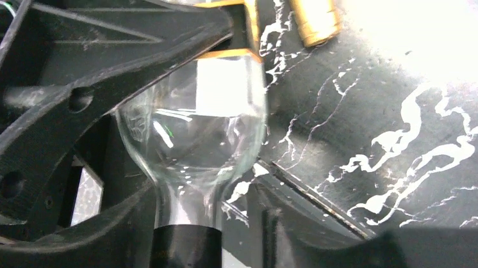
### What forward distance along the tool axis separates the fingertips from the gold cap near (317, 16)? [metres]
0.123 metres.

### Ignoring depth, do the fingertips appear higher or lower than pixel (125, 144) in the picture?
Lower.

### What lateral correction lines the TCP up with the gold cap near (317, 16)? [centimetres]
Right by 8.1 centimetres.

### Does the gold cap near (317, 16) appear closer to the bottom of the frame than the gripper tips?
No.

